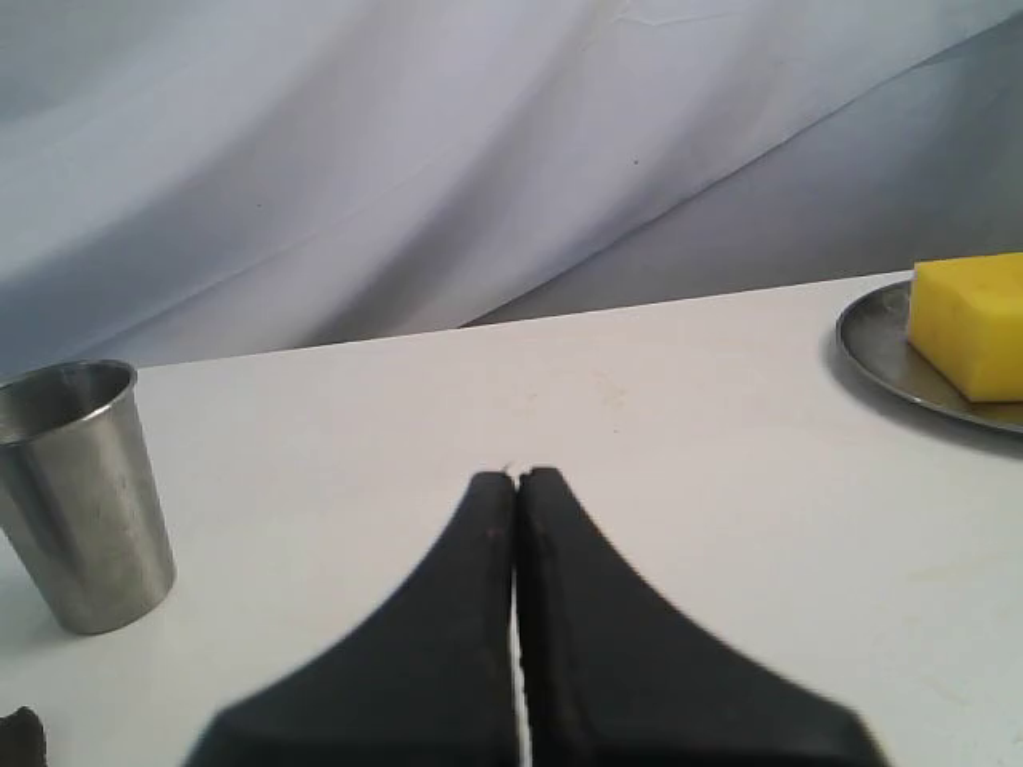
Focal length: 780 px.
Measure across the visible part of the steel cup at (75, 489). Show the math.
Real size ≈ 13.7 cm
Opposite edges: (51, 367), (104, 631)
Size in pixels = sqrt((104 - 51)^2 + (631 - 367)^2) = 269 px
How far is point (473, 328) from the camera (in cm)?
70.8
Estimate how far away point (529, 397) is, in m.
0.569
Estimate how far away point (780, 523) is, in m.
0.414
